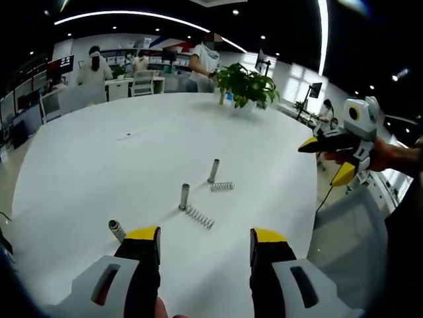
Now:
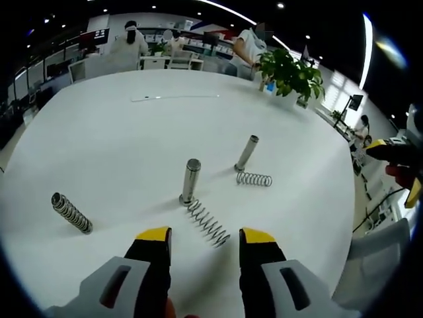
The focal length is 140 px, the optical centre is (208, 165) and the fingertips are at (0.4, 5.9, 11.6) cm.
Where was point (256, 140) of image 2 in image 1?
[218, 162]
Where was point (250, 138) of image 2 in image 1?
[214, 162]
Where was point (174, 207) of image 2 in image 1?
[176, 213]
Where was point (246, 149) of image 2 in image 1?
[212, 168]
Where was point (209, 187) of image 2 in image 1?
[194, 197]
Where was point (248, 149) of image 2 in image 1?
[214, 168]
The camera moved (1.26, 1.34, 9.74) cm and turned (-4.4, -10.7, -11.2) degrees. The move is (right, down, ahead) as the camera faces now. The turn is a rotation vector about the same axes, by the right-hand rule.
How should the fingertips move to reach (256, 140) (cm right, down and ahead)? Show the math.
Same point in image 1: (218, 162)
Lens distortion: too large to triangulate
Depth ≈ 16.6 cm
Right of the camera ≈ 6.1 cm
Down from the camera ≈ -3.2 cm
Offset = (right, down, depth) - fingertips = (6.1, -3.2, 16.6) - (0.4, 5.9, 11.6) = (5.7, -9.1, 5.0) cm
If I closed now, would that point be between the fingertips? no
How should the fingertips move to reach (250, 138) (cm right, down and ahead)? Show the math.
Same point in image 1: (214, 162)
Lens distortion: too large to triangulate
Depth ≈ 16.7 cm
Right of the camera ≈ 5.3 cm
Down from the camera ≈ -3.3 cm
Offset = (right, down, depth) - fingertips = (5.3, -3.3, 16.7) - (0.4, 5.9, 11.6) = (4.9, -9.2, 5.1) cm
If I closed now, would that point be between the fingertips? no
